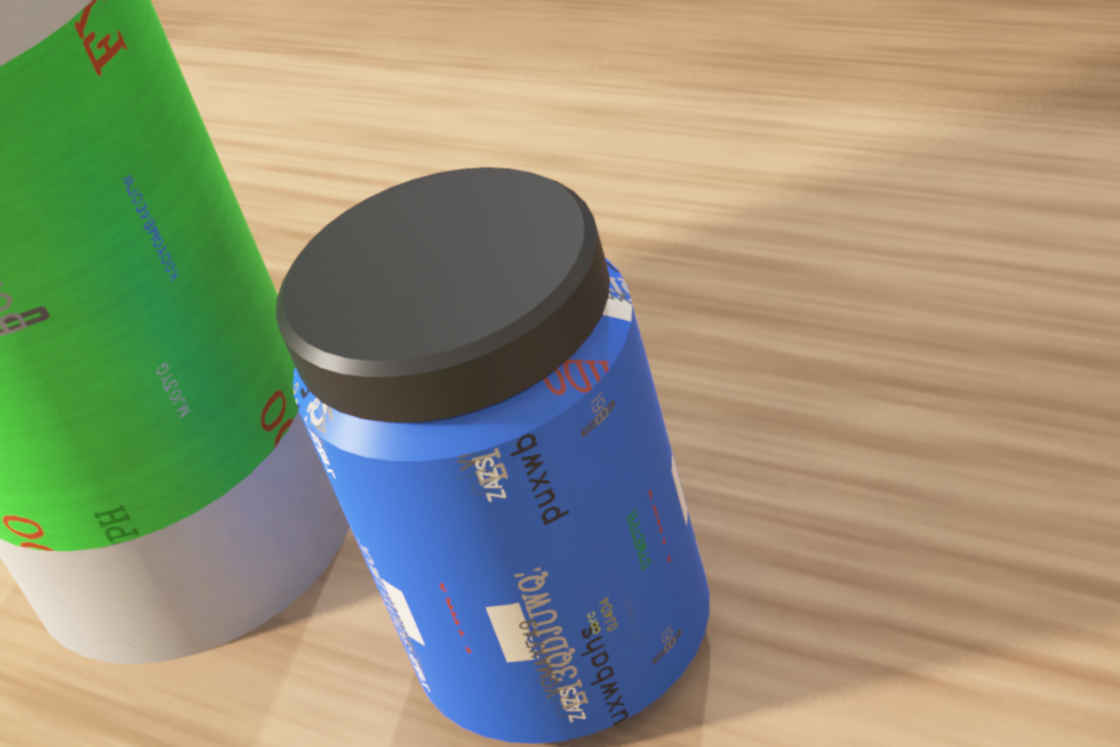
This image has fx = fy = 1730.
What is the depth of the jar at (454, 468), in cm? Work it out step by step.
True size ≈ 6.5 cm
Edge pixels: (338, 500), (661, 413)
Apparent size = √((661 − 338)² + (500 − 413)²) = 335 px
Distance from the camera = focal length × true size / apparent size = 1730 × 6.5 / 335 = 33.6 cm
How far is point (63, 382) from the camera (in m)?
0.362
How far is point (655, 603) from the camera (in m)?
0.352
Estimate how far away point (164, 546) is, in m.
0.394
